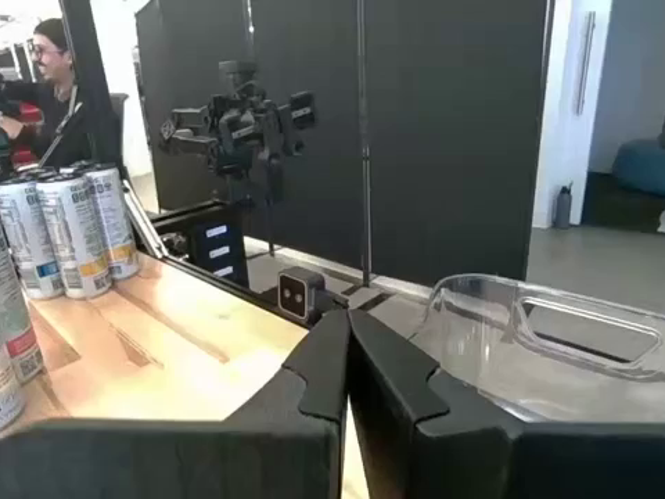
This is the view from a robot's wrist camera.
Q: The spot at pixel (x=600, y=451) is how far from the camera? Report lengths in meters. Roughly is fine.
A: 0.04
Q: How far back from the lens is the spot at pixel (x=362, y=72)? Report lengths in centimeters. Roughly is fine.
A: 216
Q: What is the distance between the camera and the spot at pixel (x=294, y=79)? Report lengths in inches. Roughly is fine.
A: 96
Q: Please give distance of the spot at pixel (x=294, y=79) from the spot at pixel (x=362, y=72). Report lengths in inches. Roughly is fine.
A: 18
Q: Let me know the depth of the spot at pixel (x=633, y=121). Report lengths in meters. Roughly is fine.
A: 3.27
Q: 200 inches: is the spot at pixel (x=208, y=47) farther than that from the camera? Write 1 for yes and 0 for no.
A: 0
